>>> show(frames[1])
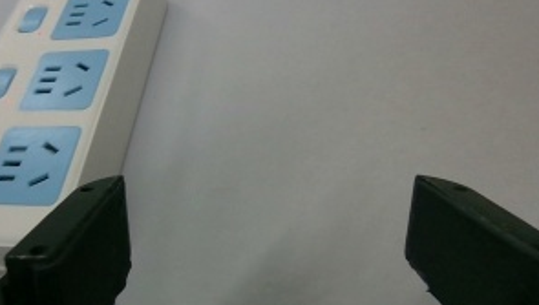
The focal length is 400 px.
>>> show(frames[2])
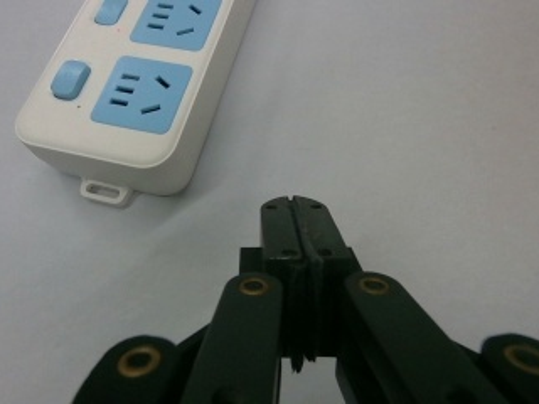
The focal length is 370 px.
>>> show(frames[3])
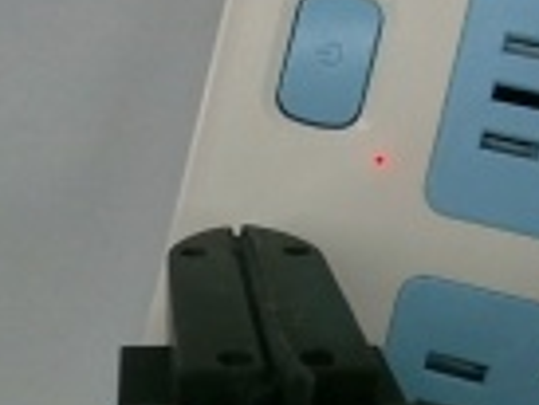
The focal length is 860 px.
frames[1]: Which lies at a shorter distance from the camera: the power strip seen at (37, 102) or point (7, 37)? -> The power strip seen at (37, 102)
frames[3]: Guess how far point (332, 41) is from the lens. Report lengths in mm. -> 117 mm
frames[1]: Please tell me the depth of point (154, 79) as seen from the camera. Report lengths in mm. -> 204 mm
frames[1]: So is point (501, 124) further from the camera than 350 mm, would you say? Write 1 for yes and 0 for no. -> 0
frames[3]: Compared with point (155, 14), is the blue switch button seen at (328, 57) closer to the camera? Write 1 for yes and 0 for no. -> 1
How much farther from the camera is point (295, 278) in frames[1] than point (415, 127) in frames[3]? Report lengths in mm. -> 28 mm
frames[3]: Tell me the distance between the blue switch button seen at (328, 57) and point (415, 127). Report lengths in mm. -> 15 mm
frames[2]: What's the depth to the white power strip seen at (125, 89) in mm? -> 151 mm
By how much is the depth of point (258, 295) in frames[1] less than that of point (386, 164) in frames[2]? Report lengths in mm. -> 25 mm
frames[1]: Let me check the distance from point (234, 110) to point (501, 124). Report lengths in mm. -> 114 mm
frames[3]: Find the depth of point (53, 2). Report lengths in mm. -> 151 mm
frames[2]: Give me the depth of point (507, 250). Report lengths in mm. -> 150 mm
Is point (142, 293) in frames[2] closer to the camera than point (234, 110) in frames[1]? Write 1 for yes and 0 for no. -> 1
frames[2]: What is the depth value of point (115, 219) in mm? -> 160 mm
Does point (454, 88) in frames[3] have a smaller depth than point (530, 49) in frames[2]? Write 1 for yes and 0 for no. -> 1
